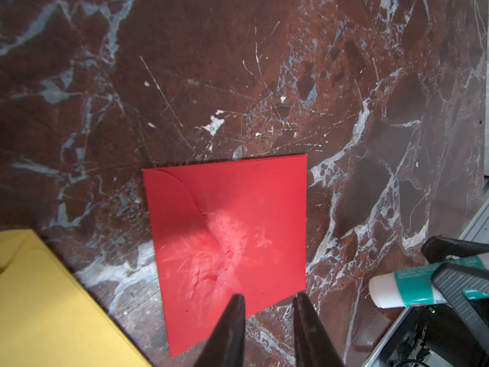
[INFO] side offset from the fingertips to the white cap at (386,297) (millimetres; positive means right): +85
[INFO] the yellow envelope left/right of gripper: left
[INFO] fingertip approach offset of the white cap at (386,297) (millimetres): 42
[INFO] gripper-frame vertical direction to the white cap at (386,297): down
